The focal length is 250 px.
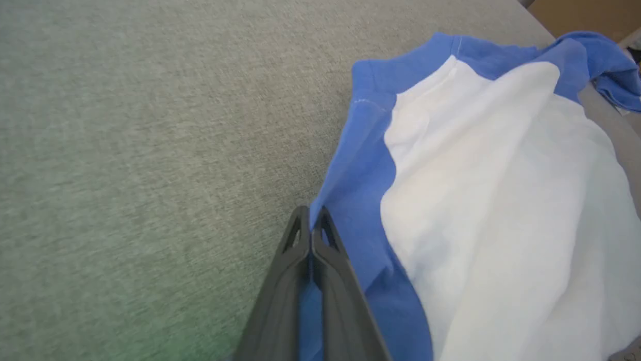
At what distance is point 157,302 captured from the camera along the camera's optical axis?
0.302 feet

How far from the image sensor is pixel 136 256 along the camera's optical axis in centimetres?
9.5

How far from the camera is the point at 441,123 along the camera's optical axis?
0.161 metres

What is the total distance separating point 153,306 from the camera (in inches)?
3.59

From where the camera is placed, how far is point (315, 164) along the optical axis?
136 millimetres

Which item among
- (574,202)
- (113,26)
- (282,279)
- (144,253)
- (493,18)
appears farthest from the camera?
(493,18)

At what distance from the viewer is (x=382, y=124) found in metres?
0.150

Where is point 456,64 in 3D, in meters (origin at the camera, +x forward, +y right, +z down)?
(0.206, 0.113, -0.097)

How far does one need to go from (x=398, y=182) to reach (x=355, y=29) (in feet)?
0.476

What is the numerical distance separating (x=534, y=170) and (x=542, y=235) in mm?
55

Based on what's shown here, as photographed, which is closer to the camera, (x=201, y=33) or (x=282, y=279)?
(x=282, y=279)

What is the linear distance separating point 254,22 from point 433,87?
136 millimetres

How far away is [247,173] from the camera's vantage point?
0.400 ft

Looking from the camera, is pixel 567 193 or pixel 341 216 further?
pixel 567 193

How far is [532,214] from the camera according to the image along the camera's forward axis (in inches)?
5.87

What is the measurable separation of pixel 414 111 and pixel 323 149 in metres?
0.070

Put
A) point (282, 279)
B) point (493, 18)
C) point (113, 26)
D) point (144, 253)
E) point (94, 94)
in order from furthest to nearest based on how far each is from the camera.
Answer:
point (493, 18)
point (113, 26)
point (94, 94)
point (144, 253)
point (282, 279)

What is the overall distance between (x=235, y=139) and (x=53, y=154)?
0.244 feet

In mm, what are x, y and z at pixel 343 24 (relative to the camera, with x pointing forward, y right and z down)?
(204, 19, -128)

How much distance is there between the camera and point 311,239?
3.27 inches

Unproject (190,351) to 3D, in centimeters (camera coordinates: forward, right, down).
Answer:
(9.0, -4.7, 6.2)

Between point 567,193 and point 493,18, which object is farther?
point 493,18

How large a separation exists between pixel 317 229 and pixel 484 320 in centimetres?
9.2
